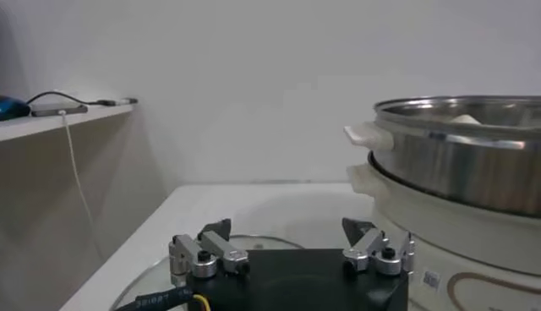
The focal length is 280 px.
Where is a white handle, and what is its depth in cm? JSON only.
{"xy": [367, 135], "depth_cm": 31.8}
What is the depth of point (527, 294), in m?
0.25
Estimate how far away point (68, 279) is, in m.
0.84
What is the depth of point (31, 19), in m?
0.63
